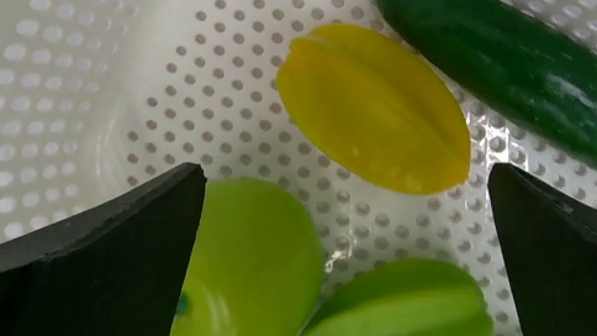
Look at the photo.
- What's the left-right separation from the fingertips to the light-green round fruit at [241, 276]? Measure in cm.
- Left 4.0 cm
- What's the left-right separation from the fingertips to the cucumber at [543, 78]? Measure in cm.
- Right 8.1 cm
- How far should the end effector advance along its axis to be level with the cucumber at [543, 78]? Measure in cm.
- 5.7 cm
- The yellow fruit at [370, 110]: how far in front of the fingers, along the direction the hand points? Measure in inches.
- 1.8 in
